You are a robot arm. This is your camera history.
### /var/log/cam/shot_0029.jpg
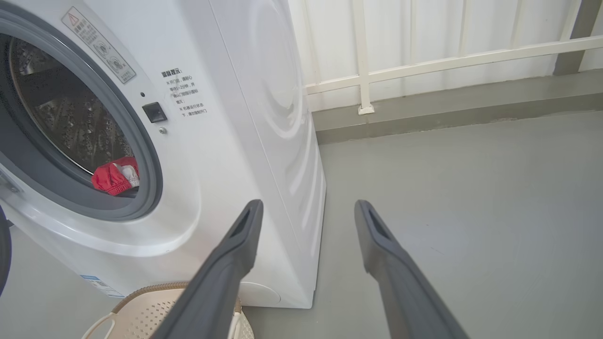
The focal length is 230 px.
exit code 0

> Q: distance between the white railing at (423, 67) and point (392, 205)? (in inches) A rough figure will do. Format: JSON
{"result_in": 23}
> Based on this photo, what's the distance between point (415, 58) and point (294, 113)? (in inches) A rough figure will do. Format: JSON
{"result_in": 28}
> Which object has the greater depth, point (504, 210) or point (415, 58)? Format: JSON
{"result": "point (415, 58)"}
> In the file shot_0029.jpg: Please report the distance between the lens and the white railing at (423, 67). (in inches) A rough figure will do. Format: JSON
{"result_in": 35}
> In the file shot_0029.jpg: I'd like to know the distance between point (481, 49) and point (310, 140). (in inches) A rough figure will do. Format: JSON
{"result_in": 32}
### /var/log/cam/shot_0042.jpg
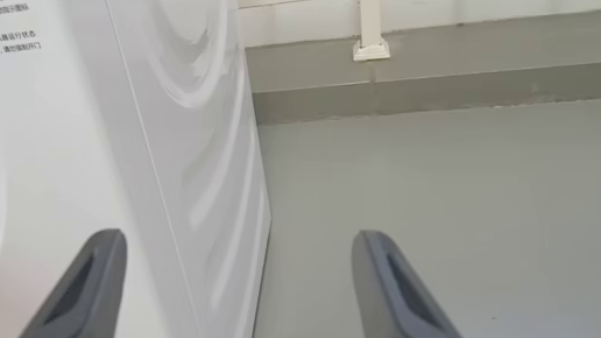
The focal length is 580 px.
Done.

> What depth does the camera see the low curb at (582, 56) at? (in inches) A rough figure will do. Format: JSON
{"result_in": 40}
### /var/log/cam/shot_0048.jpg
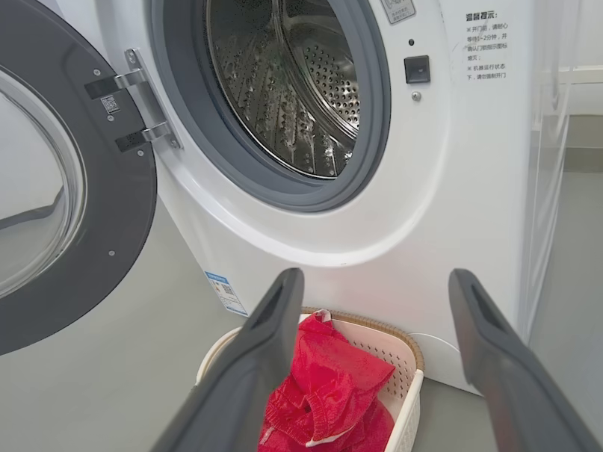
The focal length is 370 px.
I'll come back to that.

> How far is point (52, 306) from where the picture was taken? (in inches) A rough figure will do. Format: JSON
{"result_in": 21}
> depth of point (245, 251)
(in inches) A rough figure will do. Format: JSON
{"result_in": 23}
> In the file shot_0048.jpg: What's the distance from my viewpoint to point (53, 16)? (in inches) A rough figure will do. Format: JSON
{"result_in": 17}
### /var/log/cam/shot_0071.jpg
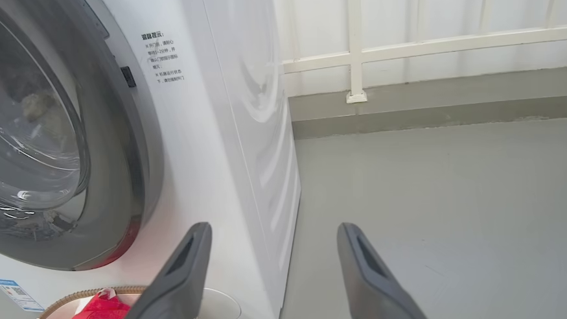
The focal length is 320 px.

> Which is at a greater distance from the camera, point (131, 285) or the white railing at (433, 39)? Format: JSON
{"result": "white railing at (433, 39)"}
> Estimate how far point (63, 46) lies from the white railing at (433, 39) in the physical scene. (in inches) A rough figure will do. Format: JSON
{"result_in": 41}
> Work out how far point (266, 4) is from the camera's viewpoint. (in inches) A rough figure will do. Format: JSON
{"result_in": 21}
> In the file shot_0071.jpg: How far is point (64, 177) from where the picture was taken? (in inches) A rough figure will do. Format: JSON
{"result_in": 16}
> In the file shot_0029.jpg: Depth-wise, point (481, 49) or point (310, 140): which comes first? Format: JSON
{"result": "point (310, 140)"}
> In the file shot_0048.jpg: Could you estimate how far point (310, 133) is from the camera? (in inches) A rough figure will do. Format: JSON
{"result_in": 29}
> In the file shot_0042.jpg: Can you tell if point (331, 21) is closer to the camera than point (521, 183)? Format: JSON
{"result": false}
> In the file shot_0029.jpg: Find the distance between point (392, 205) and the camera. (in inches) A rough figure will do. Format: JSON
{"result_in": 26}
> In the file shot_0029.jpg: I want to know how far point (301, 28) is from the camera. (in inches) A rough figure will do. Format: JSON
{"result_in": 35}
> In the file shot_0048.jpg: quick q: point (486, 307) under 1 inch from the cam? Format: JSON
{"result": false}
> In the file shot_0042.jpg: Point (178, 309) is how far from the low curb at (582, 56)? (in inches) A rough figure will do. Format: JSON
{"result_in": 34}
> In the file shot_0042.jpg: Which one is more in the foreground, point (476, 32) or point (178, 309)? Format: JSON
{"result": "point (178, 309)"}
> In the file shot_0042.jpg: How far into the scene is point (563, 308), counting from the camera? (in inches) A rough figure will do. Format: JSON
{"result_in": 27}
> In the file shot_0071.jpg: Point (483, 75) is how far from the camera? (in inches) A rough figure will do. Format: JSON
{"result_in": 44}
